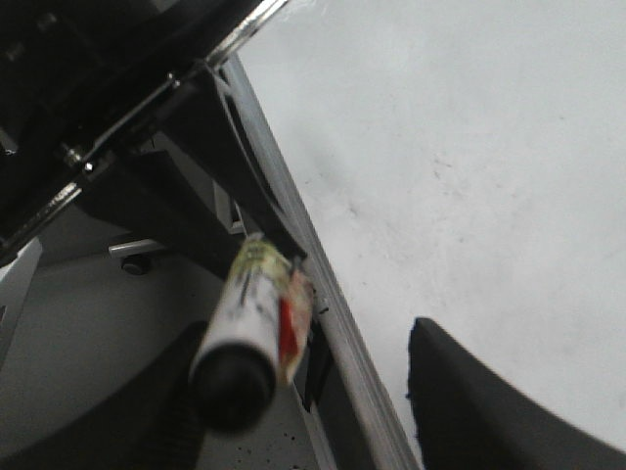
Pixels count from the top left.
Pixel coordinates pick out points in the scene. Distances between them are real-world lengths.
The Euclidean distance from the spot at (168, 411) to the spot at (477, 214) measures 0.196 m.
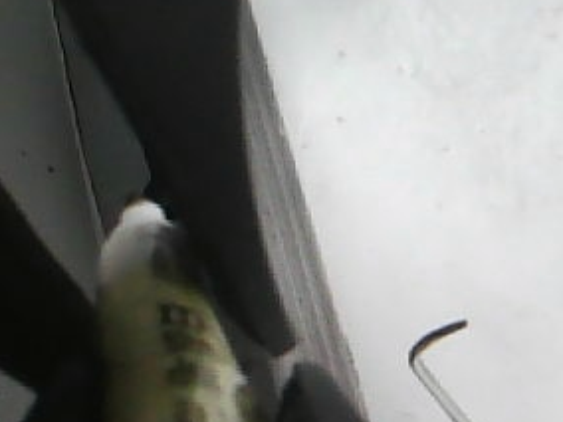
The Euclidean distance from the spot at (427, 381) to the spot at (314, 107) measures 0.073 m.
